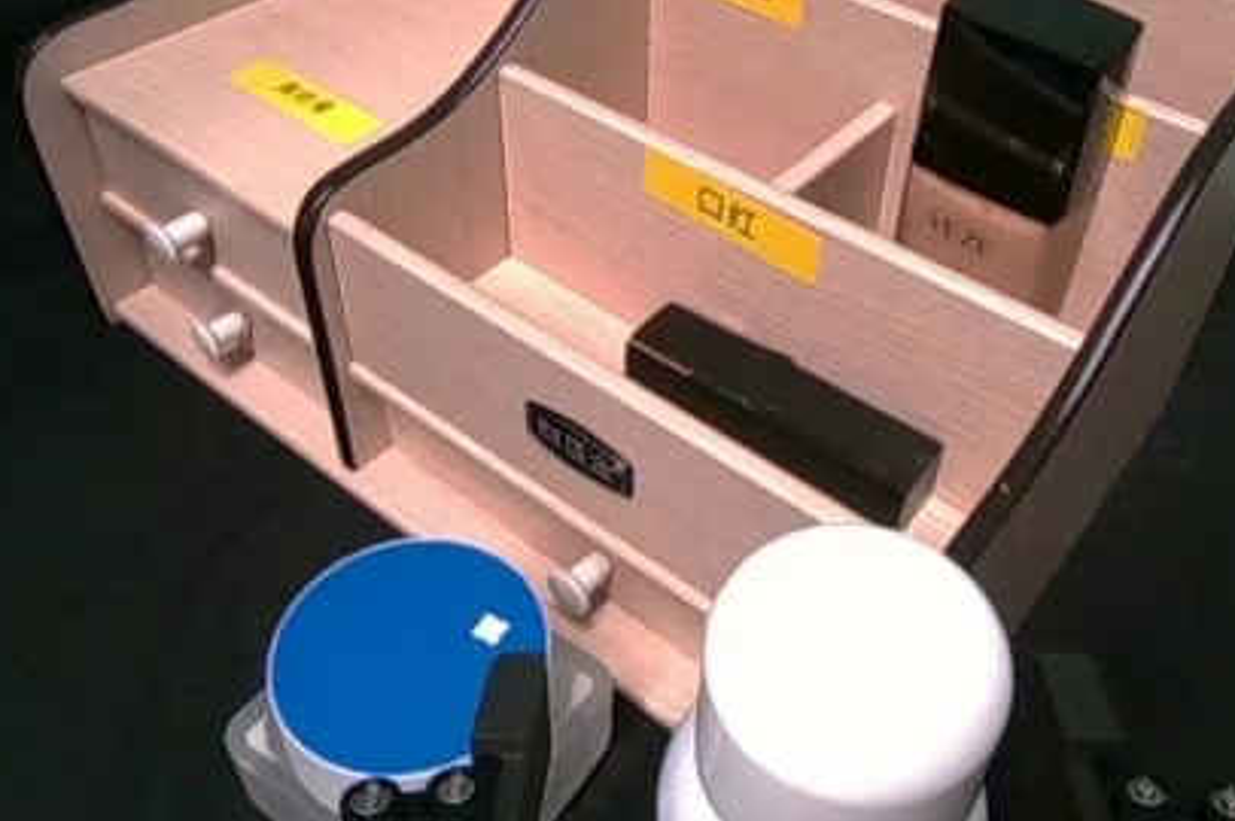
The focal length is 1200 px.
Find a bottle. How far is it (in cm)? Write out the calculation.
Pixel: (1029, 56)
Opposite edges: (924, 112), (1103, 162)
Span in pixels = √((1103 − 924)² + (162 − 112)²) = 186 px
Actual span ≈ 4.0 cm
Depth = focal length × actual span ÷ span in pixels = 1200 × 4.0 ÷ 186 = 25.8 cm
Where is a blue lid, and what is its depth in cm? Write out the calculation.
Pixel: (387, 646)
Opposite edges: (322, 760), (475, 548)
Span in pixels = √((475 − 322)² + (760 − 548)²) = 261 px
Actual span ≈ 5.0 cm
Depth = focal length × actual span ÷ span in pixels = 1200 × 5.0 ÷ 261 = 23.0 cm
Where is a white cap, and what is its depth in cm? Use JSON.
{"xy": [853, 710], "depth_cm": 12.8}
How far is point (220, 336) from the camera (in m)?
0.335
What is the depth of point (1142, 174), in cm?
27.1
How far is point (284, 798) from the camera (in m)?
0.232
